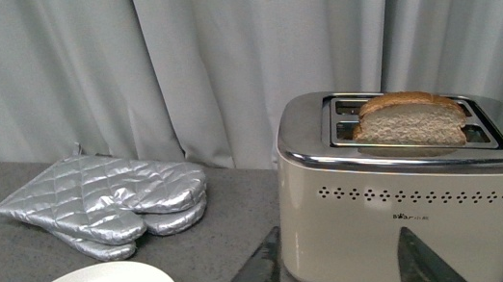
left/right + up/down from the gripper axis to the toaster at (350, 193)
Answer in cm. 3.5 cm right and 13.3 cm down
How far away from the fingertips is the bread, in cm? about 25.0 cm
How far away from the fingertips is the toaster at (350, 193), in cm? about 24.1 cm
